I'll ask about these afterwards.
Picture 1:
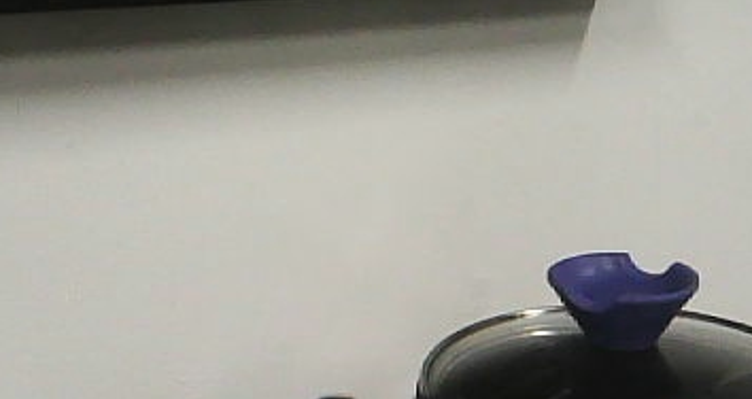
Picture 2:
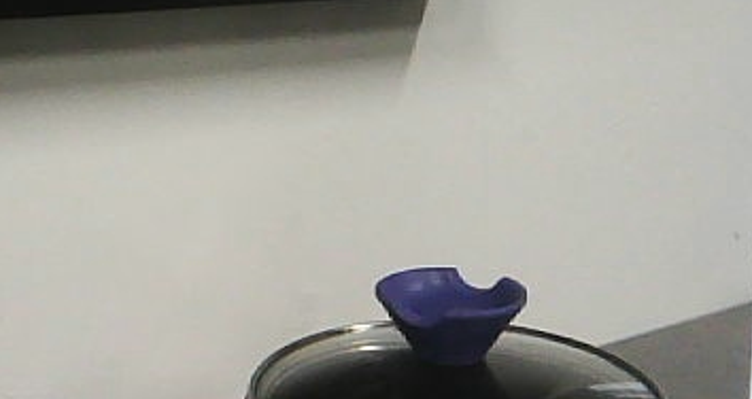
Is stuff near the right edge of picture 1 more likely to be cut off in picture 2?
no
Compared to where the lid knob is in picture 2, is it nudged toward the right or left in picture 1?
right
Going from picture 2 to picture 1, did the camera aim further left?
yes
